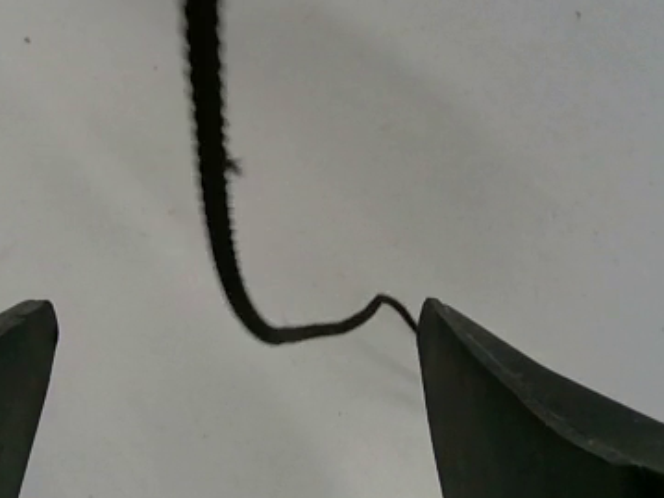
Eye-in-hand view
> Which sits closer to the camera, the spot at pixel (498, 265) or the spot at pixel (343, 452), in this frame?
the spot at pixel (343, 452)
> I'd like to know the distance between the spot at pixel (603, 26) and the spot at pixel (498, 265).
~0.221 metres
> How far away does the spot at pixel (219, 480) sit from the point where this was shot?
~0.369 metres
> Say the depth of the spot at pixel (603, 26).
~0.538 metres
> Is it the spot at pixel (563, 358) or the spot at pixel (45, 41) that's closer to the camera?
the spot at pixel (563, 358)
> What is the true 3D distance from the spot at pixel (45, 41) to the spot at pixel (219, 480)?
~0.353 metres
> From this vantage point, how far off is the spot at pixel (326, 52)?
~0.522 metres
